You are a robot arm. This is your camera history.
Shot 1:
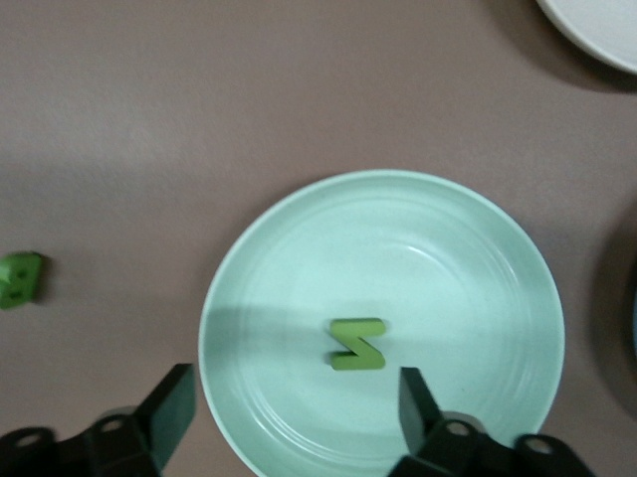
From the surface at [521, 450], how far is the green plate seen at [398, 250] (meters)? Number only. 0.132
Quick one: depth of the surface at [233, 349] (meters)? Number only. 0.220
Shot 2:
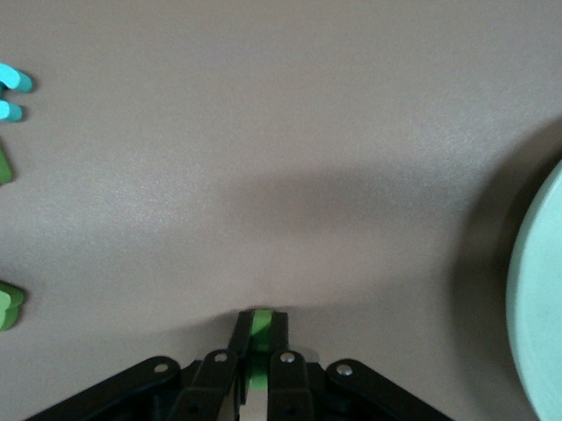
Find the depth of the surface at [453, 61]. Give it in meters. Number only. 0.162
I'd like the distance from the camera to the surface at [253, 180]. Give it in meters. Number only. 0.161
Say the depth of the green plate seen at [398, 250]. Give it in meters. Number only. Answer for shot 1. 0.219
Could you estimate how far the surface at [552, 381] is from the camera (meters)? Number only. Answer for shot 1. 0.212
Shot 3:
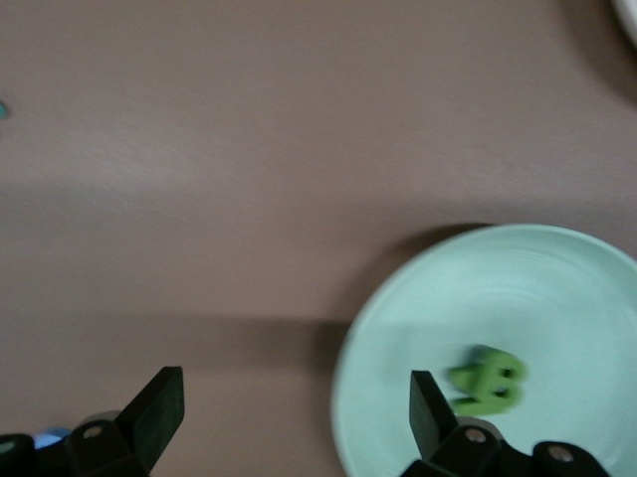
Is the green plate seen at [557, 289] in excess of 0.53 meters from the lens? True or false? False
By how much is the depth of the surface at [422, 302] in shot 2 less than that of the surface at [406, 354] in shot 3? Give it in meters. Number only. 0.062
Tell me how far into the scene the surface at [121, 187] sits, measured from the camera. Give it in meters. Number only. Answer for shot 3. 0.218
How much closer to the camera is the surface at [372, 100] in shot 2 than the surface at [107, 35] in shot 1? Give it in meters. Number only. 0.046
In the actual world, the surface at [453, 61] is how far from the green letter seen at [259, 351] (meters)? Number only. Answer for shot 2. 0.162
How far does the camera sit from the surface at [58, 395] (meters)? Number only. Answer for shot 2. 0.163
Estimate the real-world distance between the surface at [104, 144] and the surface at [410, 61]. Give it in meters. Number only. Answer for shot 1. 0.177
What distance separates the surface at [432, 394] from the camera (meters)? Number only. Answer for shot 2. 0.169
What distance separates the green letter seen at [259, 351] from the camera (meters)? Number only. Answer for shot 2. 0.145
